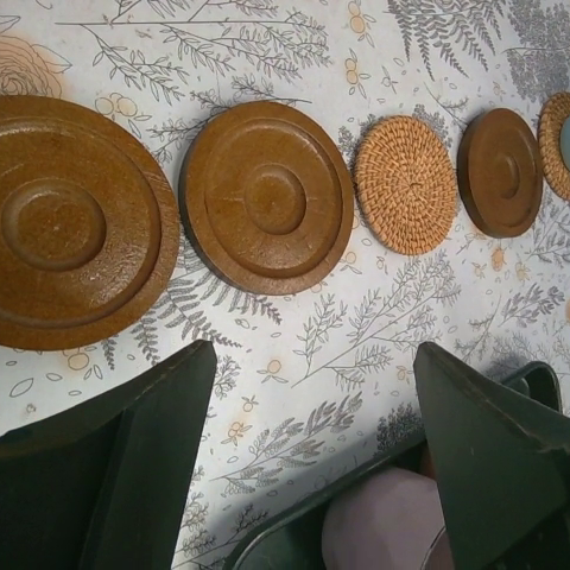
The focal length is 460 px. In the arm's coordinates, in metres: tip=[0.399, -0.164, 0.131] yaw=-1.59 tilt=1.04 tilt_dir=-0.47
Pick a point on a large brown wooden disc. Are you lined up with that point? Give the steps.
Large brown wooden disc: pixel (62, 232)
Where the gripper would land if lowered vertically: (183, 329)
Gap right in the image ≈ -0.058 m
Gap up in the image ≈ 0.046 m
Image right, in the arm's axes = (cos(yaw), sin(yaw)) = (cos(-1.59), sin(-1.59)) = (-0.019, -1.000)
Image up, in the arm's axes = (-sin(yaw), cos(yaw)) = (1.000, -0.019)
Move = gap right · image right + gap up · image up = -0.058 · (-0.019, -1.000) + 0.046 · (1.000, -0.019) = (0.047, 0.057) m
Target = tip + move = (0.399, -0.164) + (0.047, 0.057) = (0.446, -0.107) m
Distance to move = √(0.047² + 0.057²) = 0.074 m
Lined up (within 0.02 m)? 0.074 ≥ 0.02, so no
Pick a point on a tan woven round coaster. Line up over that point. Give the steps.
Tan woven round coaster: pixel (405, 171)
Where the gripper would land if lowered vertically: (183, 329)
Gap right in the image ≈ 0.154 m
Gap up in the image ≈ 0.106 m
Image right, in the arm's axes = (cos(yaw), sin(yaw)) = (cos(-1.59), sin(-1.59)) = (-0.019, -1.000)
Image up, in the arm's axes = (-sin(yaw), cos(yaw)) = (1.000, -0.019)
Move = gap right · image right + gap up · image up = 0.154 · (-0.019, -1.000) + 0.106 · (1.000, -0.019) = (0.103, -0.156) m
Target = tip + move = (0.399, -0.164) + (0.103, -0.156) = (0.502, -0.320) m
Distance to move = √(0.103² + (-0.156)²) = 0.187 m
Lined up before moving (within 0.02 m)? 0.187 ≥ 0.02, so no
